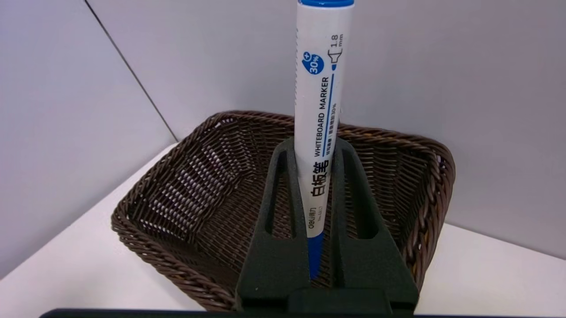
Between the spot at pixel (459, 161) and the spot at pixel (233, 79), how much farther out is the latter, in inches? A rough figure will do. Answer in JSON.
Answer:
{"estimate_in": 4}
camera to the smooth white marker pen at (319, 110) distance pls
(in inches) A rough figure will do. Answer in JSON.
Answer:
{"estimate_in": 4}
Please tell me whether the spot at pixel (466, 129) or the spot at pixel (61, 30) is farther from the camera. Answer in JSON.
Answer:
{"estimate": "spot at pixel (61, 30)"}
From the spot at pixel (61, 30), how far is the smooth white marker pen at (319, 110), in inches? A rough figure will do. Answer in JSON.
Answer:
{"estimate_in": 19}
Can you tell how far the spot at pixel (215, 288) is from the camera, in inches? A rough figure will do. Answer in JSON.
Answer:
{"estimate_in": 8}
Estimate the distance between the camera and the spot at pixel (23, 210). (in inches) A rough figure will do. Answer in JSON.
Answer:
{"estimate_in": 17}
